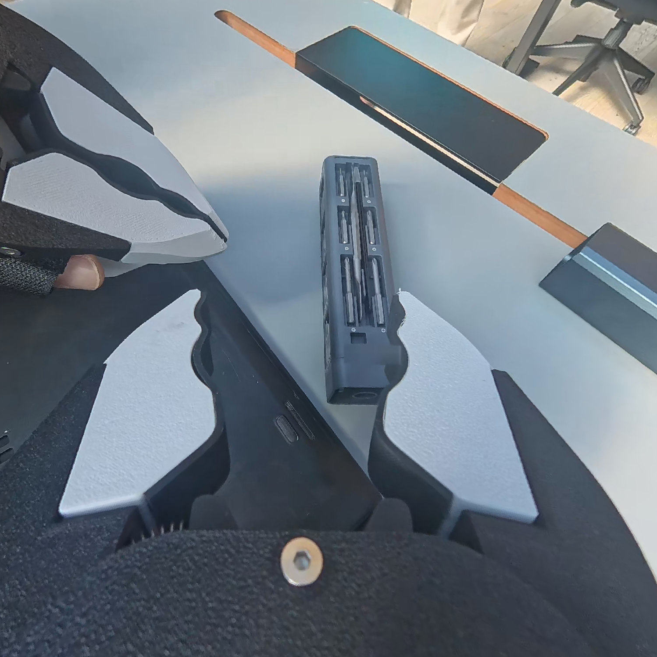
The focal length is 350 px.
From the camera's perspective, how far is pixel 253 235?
26.0 centimetres

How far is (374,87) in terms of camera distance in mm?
355

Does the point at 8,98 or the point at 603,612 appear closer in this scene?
the point at 603,612

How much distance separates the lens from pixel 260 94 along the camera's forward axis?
0.330 m

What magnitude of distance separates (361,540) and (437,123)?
37.9cm

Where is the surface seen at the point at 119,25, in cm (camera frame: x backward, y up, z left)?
(-35.4, 33.0, 22.8)

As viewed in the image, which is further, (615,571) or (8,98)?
(8,98)

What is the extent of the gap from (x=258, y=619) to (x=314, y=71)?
0.445 meters

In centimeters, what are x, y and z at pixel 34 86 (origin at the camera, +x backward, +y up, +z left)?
(-11.6, 8.8, 10.6)

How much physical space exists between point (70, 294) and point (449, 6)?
196.1 centimetres

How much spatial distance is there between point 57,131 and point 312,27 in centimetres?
39.6

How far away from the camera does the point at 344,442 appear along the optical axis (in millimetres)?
207

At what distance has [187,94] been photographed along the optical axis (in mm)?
319

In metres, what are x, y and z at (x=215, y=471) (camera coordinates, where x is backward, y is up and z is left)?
(-0.072, -0.029, 0.024)

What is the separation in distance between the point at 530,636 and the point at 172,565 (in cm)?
4.6

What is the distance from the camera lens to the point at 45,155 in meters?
0.114

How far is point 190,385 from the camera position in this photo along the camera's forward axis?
3.21 inches

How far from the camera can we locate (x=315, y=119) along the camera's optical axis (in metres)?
0.323

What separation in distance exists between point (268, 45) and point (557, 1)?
169.3cm

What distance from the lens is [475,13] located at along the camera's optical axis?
1.503 metres
